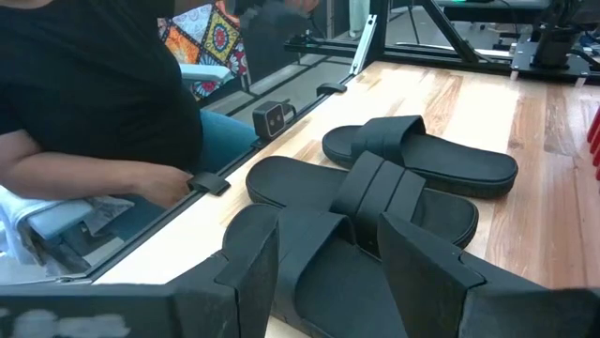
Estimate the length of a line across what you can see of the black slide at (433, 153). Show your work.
Real span ~ 23.4 cm
Edges: (333, 129), (516, 173)
Span in pixels = sqrt((516 - 333)**2 + (173 - 129)**2) = 188 px
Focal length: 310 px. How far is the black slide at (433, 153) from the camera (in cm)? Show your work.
Depth = focal length * real span / span in pixels = 310 * 23.4 / 188 = 38.6 cm
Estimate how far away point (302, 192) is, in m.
0.344
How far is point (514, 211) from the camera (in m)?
0.337
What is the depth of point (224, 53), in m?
2.669
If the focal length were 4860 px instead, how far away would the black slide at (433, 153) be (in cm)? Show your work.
Depth = focal length * real span / span in pixels = 4860 * 23.4 / 188 = 604.9 cm
